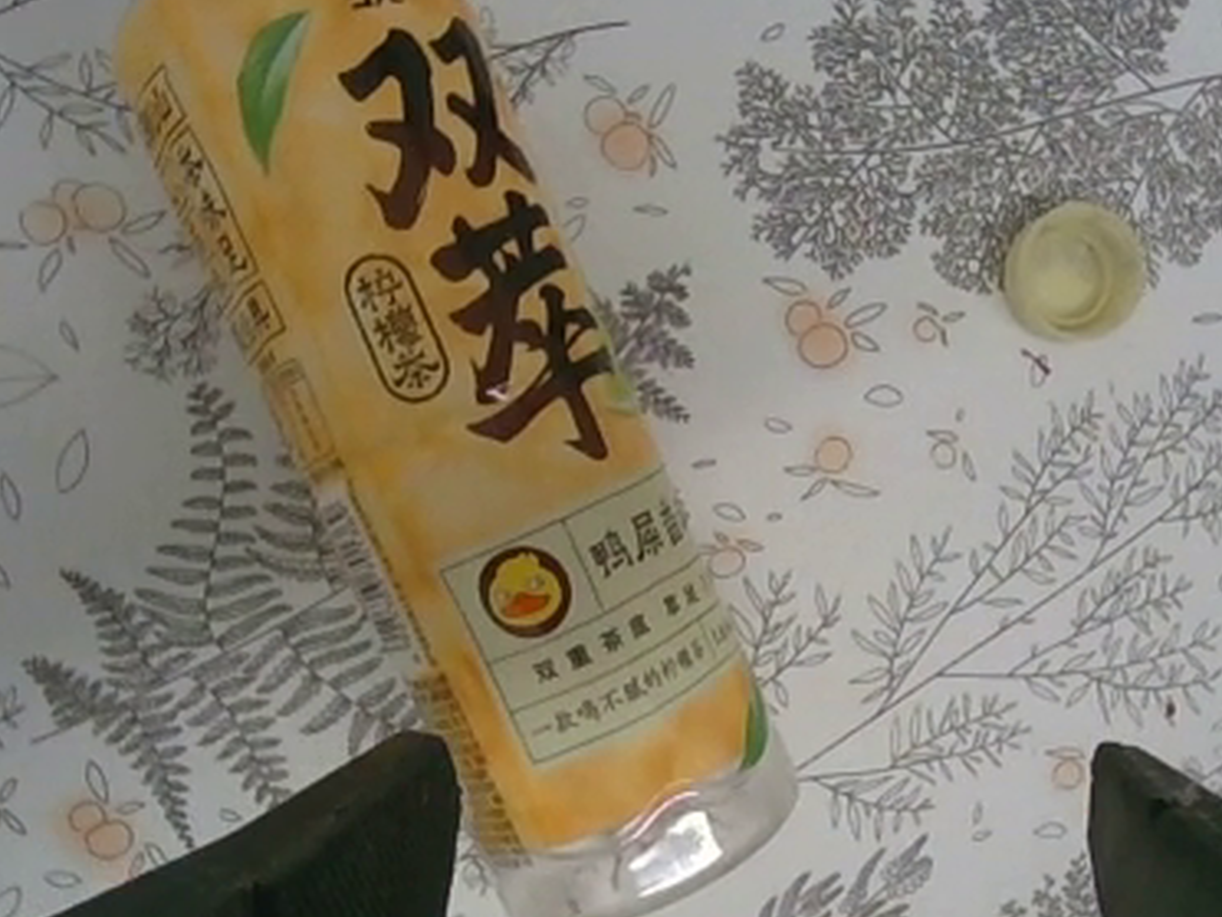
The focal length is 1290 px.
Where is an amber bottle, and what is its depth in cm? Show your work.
Location: (454, 373)
Edge pixels: (275, 407), (579, 276)
Size in pixels = sqrt((579 - 275)**2 + (407 - 276)**2) = 331 px
Real size ~ 5.7 cm
Distance = focal length * real size / size in pixels = 1290 * 5.7 / 331 = 22.2 cm
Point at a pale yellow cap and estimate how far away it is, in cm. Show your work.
Location: (1075, 271)
Edge pixels: (1011, 305), (1137, 241)
Size in pixels = sqrt((1137 - 1011)**2 + (305 - 241)**2) = 141 px
Real size ~ 3.2 cm
Distance = focal length * real size / size in pixels = 1290 * 3.2 / 141 = 29.3 cm
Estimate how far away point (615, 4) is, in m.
0.27
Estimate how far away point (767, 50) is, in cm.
27.7
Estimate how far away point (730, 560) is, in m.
0.29
